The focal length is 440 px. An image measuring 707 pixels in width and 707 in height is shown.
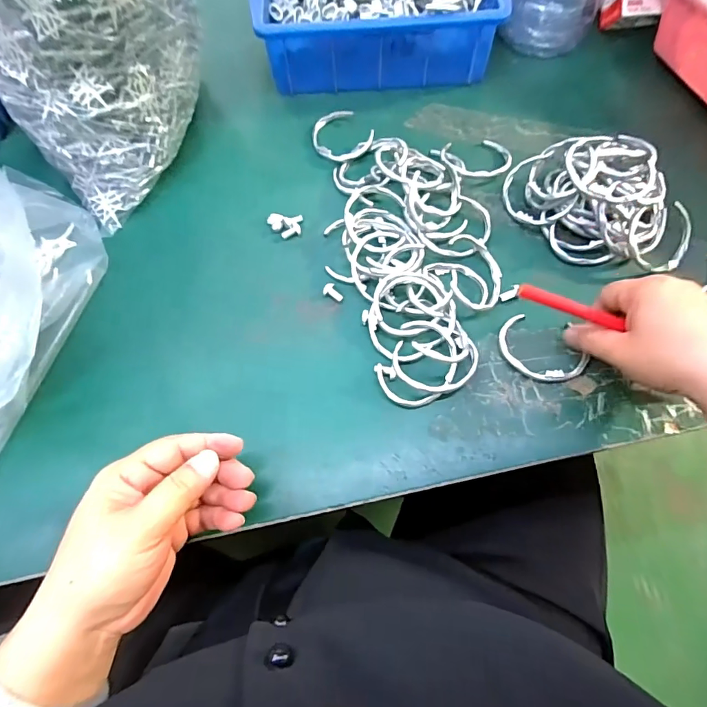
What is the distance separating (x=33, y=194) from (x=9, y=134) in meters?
0.129

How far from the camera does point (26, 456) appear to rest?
1.083ft

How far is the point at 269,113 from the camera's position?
0.459 metres

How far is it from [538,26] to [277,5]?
27.6 cm

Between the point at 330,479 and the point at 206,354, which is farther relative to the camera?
the point at 206,354

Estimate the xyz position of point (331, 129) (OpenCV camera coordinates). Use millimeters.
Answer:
(-23, -229, 451)

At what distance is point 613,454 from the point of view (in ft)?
3.391

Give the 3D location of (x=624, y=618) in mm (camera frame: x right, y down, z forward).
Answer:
(591, 578, 963)

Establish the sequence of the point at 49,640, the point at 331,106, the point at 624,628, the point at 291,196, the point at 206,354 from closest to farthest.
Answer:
the point at 49,640 < the point at 206,354 < the point at 291,196 < the point at 331,106 < the point at 624,628

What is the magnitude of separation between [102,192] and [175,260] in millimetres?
96

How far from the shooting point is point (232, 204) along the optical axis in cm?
41.9

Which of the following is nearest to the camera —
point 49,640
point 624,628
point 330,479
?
point 49,640

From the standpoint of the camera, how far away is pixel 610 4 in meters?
0.469

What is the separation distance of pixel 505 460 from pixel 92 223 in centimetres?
41.1

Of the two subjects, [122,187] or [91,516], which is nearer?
[91,516]

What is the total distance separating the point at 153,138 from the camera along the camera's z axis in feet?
1.286

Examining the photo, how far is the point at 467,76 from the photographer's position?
458 mm

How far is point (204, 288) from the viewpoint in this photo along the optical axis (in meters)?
0.386

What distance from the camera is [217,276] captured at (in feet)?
1.279

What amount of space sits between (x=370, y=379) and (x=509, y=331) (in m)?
0.120

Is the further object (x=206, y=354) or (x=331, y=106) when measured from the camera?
(x=331, y=106)

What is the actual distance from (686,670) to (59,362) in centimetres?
120.5

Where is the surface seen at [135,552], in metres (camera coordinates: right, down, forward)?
(-0.110, 0.100, 0.222)
